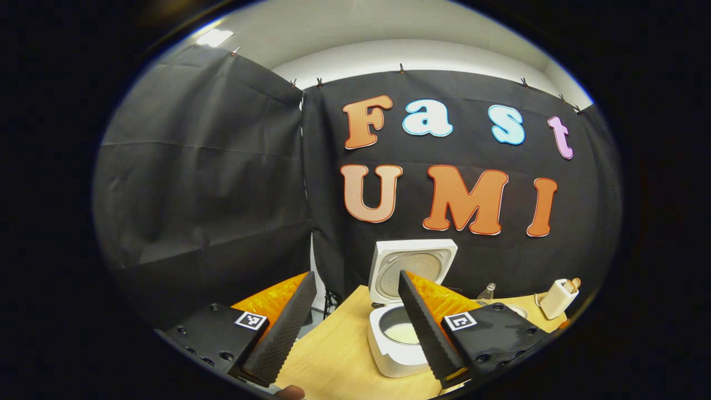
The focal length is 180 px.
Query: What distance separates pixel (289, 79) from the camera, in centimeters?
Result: 99.2 centimeters
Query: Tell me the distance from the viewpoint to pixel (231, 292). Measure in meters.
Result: 0.494 meters
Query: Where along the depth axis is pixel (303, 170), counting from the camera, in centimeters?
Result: 100.4 centimeters
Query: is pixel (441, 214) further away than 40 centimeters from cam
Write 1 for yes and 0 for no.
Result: 1
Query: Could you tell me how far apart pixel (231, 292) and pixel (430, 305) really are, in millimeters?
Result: 761 millimeters
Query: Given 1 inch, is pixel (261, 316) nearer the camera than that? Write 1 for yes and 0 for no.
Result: 0
